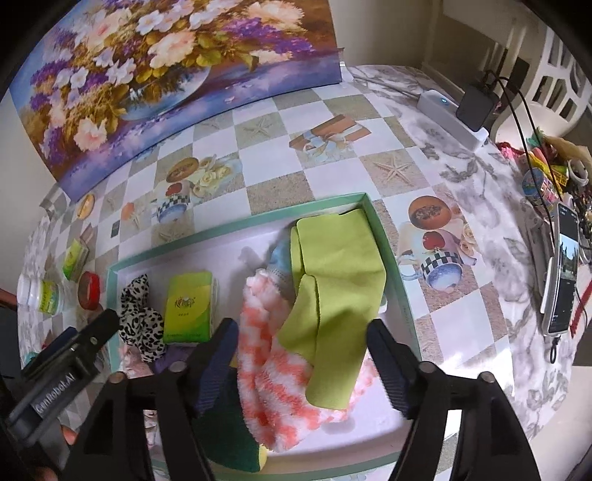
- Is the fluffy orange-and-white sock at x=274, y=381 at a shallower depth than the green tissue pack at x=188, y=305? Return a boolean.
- true
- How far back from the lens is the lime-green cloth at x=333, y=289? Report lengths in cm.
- approx. 13.5 cm
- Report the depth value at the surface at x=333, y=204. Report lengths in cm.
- approx. 19.5 cm
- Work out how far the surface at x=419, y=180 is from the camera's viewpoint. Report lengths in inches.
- approx. 8.6 in
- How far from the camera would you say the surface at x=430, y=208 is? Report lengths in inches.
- approx. 8.2 in
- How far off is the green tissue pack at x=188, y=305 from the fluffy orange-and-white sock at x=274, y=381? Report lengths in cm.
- approx. 9.6 cm
